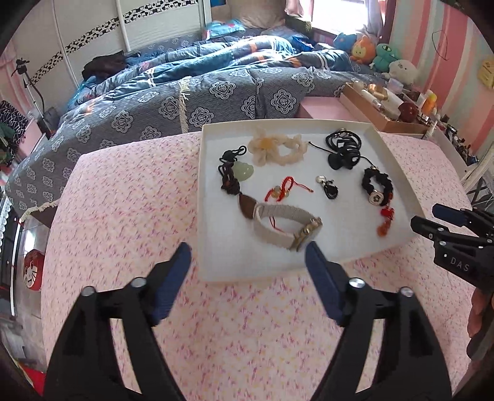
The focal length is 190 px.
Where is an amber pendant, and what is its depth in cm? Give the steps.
Pixel: (247, 204)
Opposite edges: (243, 215), (248, 196)
Apparent span = √((248 - 243)² + (215 - 196)²) = 20 px
Real span ≈ 2.5 cm
Depth = focal length · real span / apparent span = 190 · 2.5 / 20 = 23.8 cm
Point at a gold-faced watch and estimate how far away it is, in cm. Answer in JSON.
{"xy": [295, 241], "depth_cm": 18.8}
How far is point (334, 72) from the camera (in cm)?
60.2
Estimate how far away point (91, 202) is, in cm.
25.3
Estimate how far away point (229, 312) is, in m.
0.179
